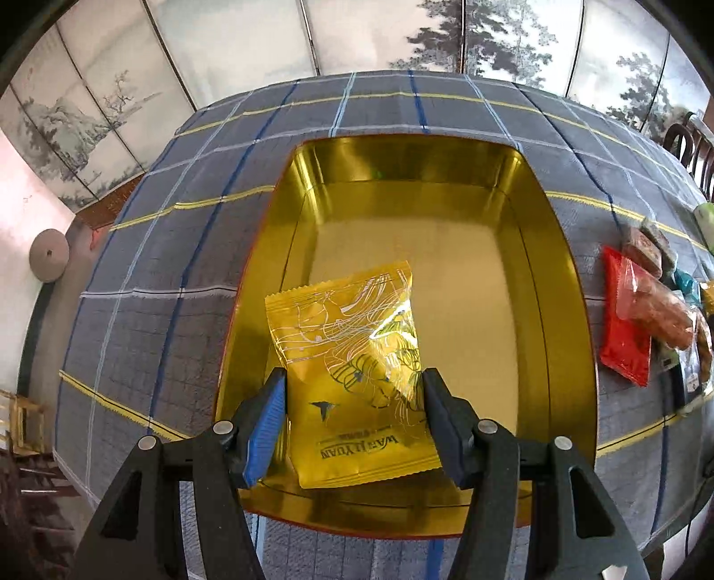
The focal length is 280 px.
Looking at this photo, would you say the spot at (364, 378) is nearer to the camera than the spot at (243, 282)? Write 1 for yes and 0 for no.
1
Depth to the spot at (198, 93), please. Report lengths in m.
0.676 m.
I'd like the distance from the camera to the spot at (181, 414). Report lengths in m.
0.151 m.
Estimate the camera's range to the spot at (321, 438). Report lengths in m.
0.101 m.
